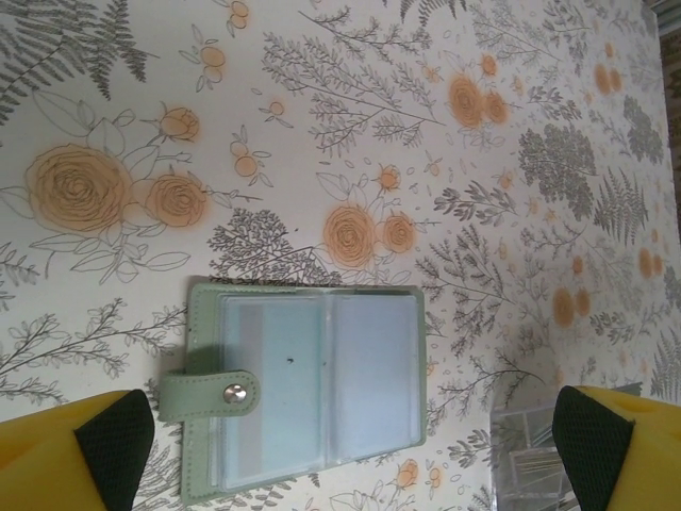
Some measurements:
1. What is the distance that the fingertips are from the snap strap at (209, 395)? Measure in millimetres. No need to be exact. Tell me briefly.
The straight-line distance between the gripper tips and the snap strap at (209, 395) is 118 millimetres.
